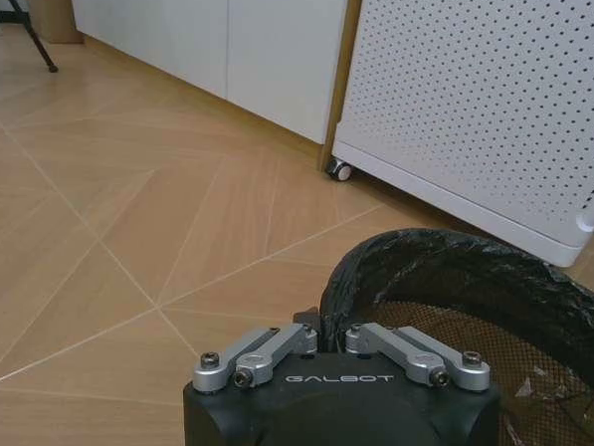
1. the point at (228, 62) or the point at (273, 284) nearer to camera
the point at (273, 284)
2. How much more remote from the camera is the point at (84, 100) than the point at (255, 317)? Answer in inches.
28.1 inches
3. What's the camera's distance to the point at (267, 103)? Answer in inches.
41.6 inches
